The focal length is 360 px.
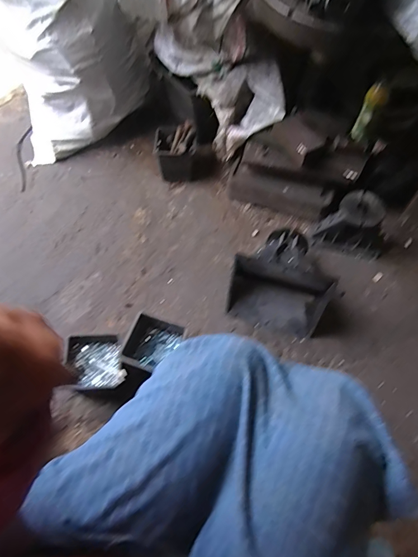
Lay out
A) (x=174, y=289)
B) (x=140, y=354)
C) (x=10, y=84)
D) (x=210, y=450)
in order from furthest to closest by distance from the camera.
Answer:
(x=10, y=84) → (x=174, y=289) → (x=140, y=354) → (x=210, y=450)

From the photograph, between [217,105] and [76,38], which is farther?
[217,105]

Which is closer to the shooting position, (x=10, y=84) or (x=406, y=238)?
(x=406, y=238)

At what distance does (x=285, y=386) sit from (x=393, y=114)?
127.7 cm

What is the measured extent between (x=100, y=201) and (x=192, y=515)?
3.270 feet

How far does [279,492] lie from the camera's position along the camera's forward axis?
0.39 meters

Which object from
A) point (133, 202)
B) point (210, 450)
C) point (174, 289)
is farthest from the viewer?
point (133, 202)

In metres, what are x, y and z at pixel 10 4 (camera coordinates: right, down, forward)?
(-0.530, -0.732, 0.970)

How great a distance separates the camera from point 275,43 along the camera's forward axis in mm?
1099

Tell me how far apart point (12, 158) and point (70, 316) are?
2.210 ft

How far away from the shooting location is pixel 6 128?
1.39 metres

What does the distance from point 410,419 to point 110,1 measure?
1357mm

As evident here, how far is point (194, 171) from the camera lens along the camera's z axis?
4.072 feet

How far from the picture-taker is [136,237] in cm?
113.6

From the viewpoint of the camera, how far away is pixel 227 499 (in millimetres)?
416

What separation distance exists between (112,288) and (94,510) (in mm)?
713

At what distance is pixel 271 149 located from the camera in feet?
3.64

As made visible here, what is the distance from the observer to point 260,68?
45.08 inches

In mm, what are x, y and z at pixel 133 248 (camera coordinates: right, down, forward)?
(-234, -94, 1123)

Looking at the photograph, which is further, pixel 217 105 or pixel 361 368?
pixel 217 105

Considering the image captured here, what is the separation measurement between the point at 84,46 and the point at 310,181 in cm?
74.8

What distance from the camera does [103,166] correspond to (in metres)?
1.28

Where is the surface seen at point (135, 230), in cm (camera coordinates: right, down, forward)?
(-23.2, -15.3, 114.7)
